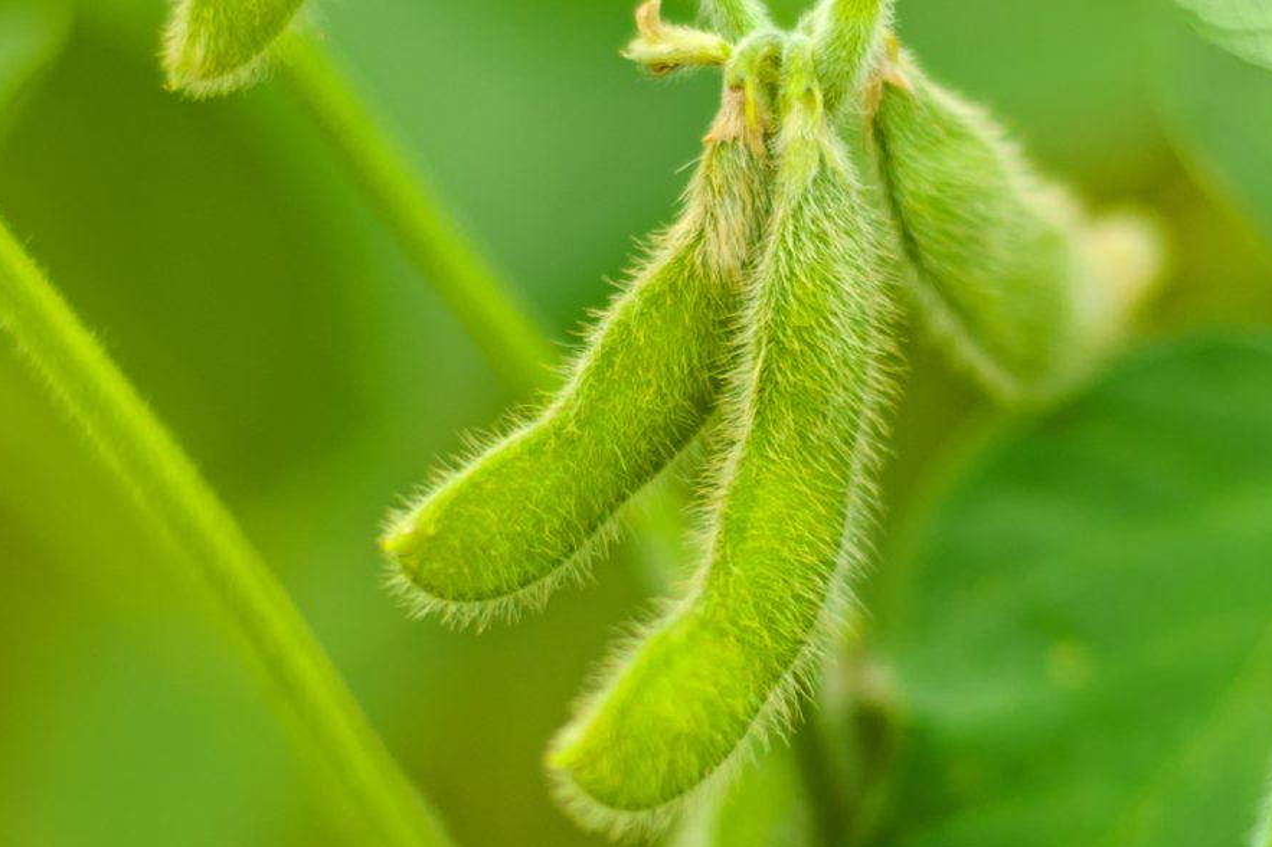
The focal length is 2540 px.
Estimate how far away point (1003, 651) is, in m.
0.207
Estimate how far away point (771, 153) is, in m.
0.157
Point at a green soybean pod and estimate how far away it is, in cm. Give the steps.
Pixel: (754, 504)
Edge pixels: (654, 830), (807, 45)
Size in the image = √((807 − 654)² + (830 − 45)²) = 800 px
True size ≈ 4.8 cm
Distance = focal length × true size ÷ size in the image = 2540 × 4.8 ÷ 800 = 15.2 cm
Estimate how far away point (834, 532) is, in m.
0.153
